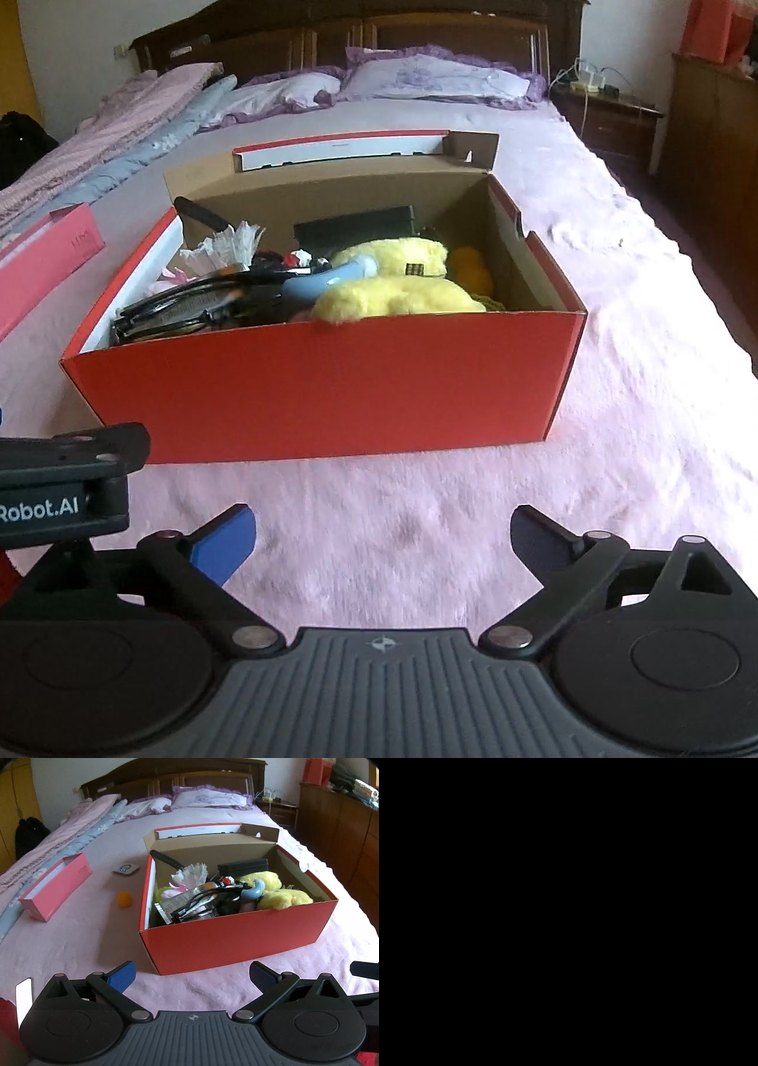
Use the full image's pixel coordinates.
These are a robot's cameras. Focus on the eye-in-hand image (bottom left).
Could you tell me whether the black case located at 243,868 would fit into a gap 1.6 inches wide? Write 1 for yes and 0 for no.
1

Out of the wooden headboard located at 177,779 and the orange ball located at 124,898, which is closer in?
The orange ball.

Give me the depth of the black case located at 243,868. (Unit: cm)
32.3 centimeters.

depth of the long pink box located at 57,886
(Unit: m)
0.451 meters.

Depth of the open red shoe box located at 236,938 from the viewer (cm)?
25.4 centimeters.

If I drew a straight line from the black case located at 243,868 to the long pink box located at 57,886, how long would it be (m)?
0.566 meters.

